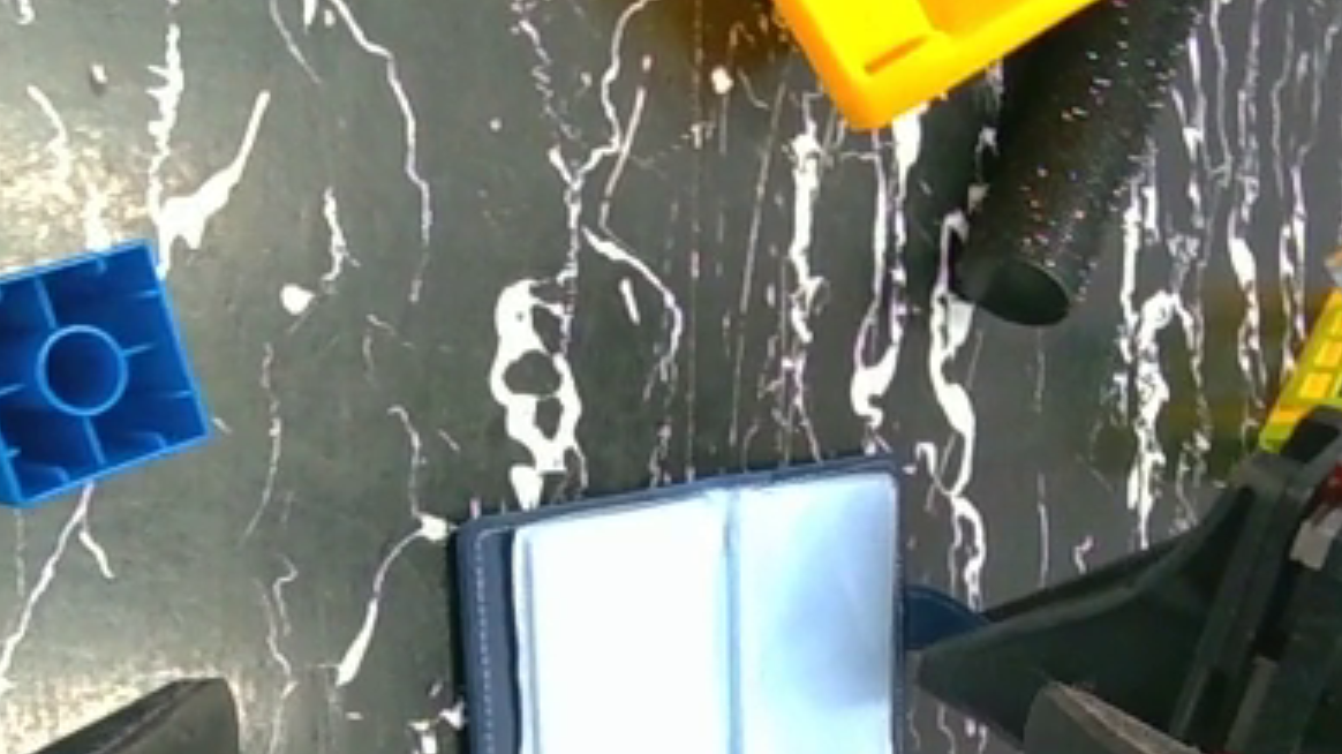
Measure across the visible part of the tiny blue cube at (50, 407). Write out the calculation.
Physical span: about 3.2 cm
Edges: (8, 275), (75, 486)
Span in the image = sqrt((75 - 8)^2 + (486 - 275)^2) = 221 px
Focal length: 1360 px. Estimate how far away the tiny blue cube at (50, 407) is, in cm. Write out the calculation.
Depth = focal length * physical span / span in the image = 1360 * 3.2 / 221 = 19.7 cm
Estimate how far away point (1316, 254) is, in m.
0.63
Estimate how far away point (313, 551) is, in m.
0.28
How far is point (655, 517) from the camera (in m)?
0.33
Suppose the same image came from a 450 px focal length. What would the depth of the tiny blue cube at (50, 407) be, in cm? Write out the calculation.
Depth = focal length * physical span / span in the image = 450 * 3.2 / 221 = 6.5 cm
